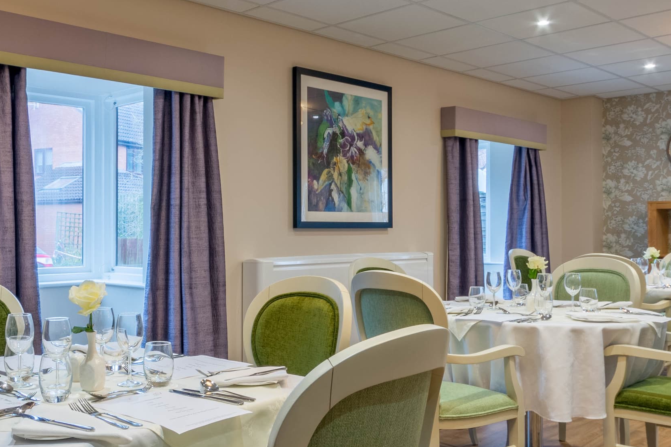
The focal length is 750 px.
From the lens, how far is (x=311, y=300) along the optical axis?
2809 millimetres

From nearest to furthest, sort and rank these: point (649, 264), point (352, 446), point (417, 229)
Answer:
point (352, 446), point (417, 229), point (649, 264)

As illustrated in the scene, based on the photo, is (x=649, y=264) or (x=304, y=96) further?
(x=649, y=264)

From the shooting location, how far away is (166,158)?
176 inches

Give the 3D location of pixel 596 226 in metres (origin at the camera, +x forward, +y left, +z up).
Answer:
(8.48, -2.70, -0.01)

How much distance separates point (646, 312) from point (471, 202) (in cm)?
287

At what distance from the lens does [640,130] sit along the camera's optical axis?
8.30m

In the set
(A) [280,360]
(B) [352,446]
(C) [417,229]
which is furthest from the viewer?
(C) [417,229]

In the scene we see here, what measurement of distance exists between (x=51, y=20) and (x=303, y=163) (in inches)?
84.4

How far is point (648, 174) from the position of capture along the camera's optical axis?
27.1 feet

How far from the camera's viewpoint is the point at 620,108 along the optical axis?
8434 millimetres

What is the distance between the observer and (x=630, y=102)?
8.38 m

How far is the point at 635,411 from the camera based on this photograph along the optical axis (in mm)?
3581

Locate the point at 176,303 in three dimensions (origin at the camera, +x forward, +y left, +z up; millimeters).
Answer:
(4452, 969, -483)

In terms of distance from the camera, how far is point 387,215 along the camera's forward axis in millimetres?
6148

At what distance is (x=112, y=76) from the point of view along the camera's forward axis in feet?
13.1

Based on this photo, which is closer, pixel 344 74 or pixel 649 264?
pixel 344 74

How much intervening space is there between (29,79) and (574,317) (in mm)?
4059

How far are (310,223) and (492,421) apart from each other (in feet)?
7.76

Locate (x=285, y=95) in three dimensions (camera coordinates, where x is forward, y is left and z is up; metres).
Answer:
(5.28, 0.38, 0.91)

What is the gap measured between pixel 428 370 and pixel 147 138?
400 cm

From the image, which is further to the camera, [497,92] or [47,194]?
[497,92]

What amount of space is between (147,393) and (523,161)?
6420 millimetres
